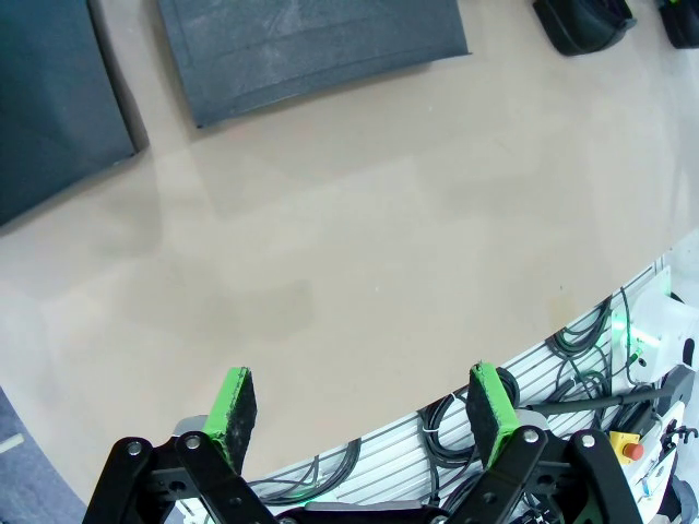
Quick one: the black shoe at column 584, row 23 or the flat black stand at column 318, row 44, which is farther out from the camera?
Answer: black shoe
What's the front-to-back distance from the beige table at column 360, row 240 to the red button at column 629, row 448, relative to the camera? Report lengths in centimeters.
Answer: 30
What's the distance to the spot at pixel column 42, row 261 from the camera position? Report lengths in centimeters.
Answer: 27
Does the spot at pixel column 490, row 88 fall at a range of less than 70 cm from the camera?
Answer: Yes
